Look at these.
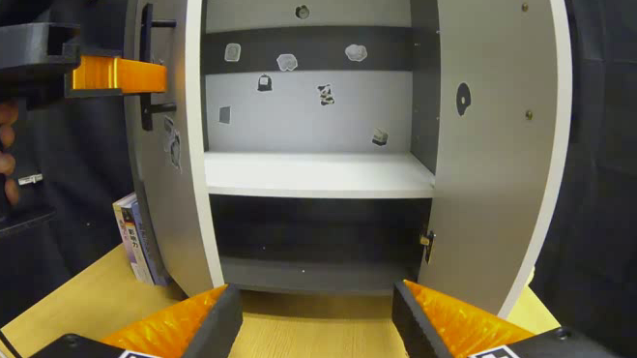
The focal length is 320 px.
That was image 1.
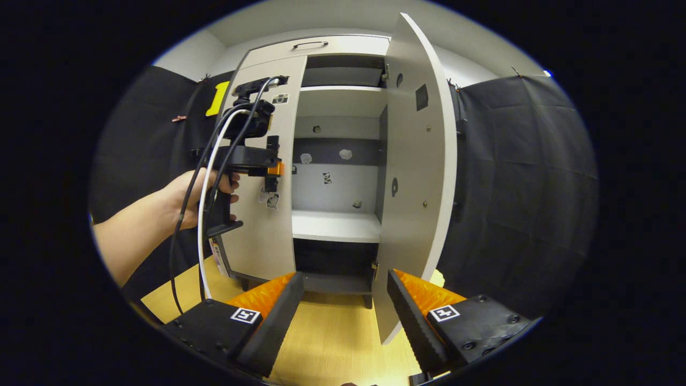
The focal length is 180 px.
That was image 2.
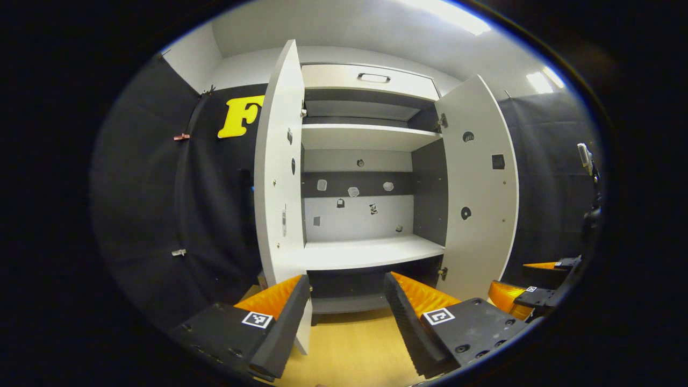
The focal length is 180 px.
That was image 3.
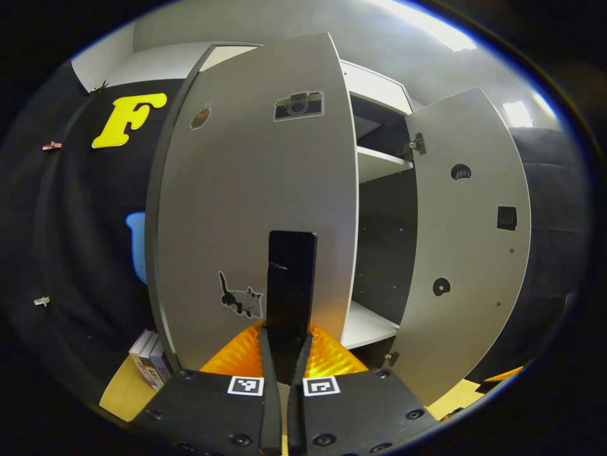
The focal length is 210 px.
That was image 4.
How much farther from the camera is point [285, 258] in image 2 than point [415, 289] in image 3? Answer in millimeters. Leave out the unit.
341
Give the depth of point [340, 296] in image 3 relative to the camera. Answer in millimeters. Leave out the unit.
477
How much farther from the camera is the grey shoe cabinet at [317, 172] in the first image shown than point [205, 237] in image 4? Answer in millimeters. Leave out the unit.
383
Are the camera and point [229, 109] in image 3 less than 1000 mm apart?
Yes
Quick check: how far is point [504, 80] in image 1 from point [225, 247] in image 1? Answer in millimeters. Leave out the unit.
641
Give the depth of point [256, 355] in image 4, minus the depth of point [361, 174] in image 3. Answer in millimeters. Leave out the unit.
-524
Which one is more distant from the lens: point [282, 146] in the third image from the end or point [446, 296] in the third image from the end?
point [282, 146] in the third image from the end
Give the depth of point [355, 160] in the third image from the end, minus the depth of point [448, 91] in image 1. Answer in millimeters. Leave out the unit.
278
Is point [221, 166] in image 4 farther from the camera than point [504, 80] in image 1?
No
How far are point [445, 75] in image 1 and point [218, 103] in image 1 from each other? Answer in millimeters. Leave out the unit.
527
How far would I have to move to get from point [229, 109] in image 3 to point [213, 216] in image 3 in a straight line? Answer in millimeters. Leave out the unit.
595
